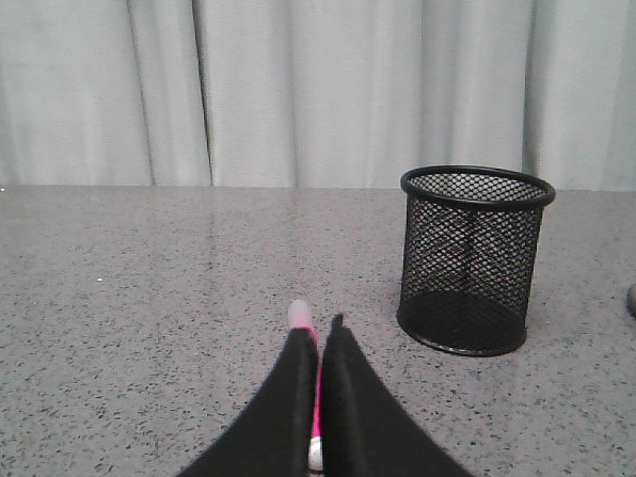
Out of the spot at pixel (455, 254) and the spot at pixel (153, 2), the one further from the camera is the spot at pixel (153, 2).
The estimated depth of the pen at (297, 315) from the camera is 33.6cm.
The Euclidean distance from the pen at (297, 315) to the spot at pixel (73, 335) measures 13.9cm.
